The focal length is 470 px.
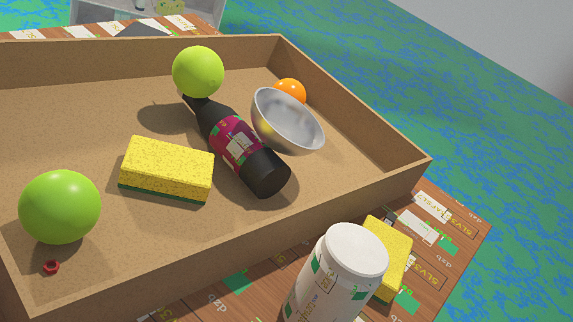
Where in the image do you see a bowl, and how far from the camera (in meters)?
(285, 122), 0.702 meters

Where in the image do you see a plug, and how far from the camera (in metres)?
(390,218), 0.703 metres

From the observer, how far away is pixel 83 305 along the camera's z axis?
1.246 feet

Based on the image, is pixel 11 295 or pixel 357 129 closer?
pixel 11 295

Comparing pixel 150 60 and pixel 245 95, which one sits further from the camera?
pixel 245 95

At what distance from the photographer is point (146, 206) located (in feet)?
1.855

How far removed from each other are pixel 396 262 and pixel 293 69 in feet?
1.529

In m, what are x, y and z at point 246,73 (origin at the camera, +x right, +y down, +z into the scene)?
(-0.078, -0.170, 0.914)

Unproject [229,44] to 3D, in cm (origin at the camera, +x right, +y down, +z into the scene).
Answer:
(-10.5, -21.3, 85.7)

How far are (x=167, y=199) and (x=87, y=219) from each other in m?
0.134

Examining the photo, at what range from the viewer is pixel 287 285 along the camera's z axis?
550mm

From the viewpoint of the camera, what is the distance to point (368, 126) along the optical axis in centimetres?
82.0

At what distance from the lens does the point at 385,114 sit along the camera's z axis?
9.538 feet

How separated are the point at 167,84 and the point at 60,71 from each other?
16.9 centimetres

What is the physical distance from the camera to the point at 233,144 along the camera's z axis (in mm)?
641

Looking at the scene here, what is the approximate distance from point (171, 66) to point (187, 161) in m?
0.266

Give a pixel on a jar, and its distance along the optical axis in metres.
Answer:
(337, 276), 0.438 metres

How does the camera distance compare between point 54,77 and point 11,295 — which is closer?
point 11,295

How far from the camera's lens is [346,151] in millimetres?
819

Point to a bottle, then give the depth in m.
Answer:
[240, 147], 0.636 m

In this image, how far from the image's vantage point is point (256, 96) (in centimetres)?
63.0
